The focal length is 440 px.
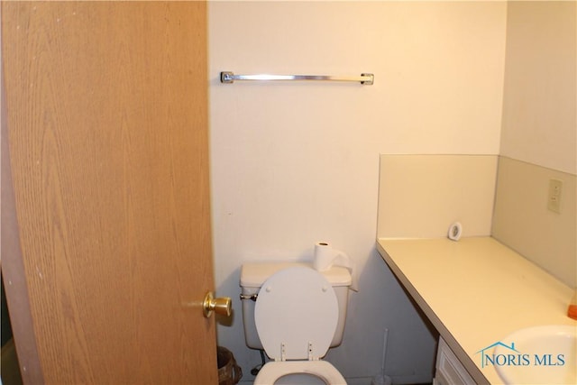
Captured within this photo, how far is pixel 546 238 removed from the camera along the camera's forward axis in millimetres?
1642

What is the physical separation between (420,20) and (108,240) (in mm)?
1710

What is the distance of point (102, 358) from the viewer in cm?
56

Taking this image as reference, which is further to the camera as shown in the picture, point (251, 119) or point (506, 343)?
point (251, 119)

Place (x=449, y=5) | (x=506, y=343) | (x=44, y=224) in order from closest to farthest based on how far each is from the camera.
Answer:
(x=44, y=224) < (x=506, y=343) < (x=449, y=5)

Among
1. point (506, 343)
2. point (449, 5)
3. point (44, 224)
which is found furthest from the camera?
point (449, 5)

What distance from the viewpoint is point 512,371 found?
104 cm

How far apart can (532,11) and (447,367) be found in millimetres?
1375

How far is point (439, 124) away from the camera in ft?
6.42

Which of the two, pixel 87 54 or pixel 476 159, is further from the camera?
pixel 476 159

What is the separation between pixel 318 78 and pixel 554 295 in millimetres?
1172

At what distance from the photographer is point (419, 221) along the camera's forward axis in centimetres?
204

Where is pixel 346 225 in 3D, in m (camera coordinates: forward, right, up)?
(2.03, 0.27, -0.15)

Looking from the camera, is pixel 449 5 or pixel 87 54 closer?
pixel 87 54

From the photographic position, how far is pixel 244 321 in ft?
6.35

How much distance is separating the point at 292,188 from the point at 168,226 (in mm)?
1221

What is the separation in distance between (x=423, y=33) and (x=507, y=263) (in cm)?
101

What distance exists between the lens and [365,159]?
196cm

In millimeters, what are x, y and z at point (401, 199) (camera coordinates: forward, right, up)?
(2014, 521, -33)

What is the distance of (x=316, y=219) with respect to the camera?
6.60 ft

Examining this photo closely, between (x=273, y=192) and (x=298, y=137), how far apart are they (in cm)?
27

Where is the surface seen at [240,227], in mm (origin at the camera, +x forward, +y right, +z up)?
(1990, -219, -160)

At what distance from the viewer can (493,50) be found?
75.2 inches
